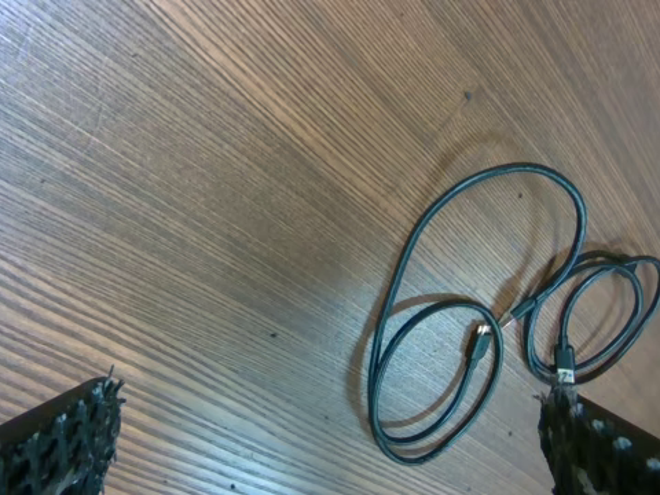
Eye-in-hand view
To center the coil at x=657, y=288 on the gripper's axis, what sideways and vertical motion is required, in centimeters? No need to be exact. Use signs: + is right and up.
(+29, -14)
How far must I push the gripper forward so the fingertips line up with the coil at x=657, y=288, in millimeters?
278
